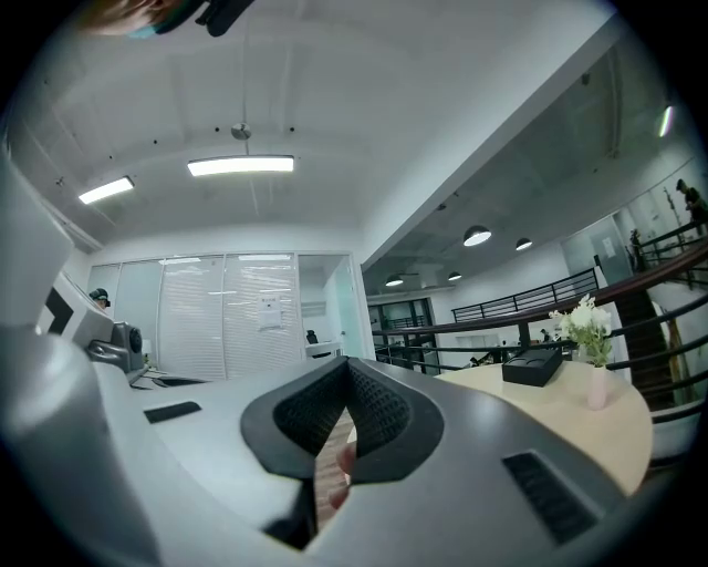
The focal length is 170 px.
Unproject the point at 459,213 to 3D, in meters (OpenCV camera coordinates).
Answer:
(2.818, -1.690, 3.720)

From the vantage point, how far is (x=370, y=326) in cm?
260.8

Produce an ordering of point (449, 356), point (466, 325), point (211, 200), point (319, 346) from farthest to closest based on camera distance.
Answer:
point (449, 356) → point (319, 346) → point (211, 200) → point (466, 325)

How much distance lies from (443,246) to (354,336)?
4748mm

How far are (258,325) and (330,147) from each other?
2794mm

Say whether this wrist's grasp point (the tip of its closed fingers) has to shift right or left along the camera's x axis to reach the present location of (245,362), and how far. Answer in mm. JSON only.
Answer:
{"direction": "left", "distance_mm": 1428}

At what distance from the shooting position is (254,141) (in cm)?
178.7

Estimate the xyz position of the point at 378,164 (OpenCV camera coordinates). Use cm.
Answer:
(41.2, -167.4, 216.1)

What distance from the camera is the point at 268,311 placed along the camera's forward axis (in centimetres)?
219.8

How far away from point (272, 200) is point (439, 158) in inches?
103.63

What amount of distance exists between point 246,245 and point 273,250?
1.537ft

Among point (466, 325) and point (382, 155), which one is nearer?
point (466, 325)

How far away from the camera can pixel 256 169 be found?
4.862ft

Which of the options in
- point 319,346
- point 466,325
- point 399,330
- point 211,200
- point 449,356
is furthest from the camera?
point 449,356

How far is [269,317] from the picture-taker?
7.161 feet

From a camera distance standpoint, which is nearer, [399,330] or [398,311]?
[399,330]

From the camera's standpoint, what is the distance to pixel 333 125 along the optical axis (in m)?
1.829

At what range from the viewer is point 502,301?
483.1 centimetres

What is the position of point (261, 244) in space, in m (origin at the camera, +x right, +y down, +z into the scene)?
(-1.419, -0.544, 2.447)

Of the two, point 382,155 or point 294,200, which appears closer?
point 382,155

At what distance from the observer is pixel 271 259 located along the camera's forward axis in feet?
7.906

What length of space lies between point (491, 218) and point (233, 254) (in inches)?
251.15

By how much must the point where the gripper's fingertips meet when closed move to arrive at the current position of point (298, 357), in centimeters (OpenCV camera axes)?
(-73.2, 105.2, 205.1)

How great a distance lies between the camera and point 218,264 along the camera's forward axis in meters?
2.123

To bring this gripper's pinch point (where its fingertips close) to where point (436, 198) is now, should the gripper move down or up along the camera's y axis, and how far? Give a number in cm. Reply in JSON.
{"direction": "up", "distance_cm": 81.8}

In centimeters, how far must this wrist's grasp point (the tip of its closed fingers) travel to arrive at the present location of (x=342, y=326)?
339.1

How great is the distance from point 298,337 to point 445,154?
2701 millimetres
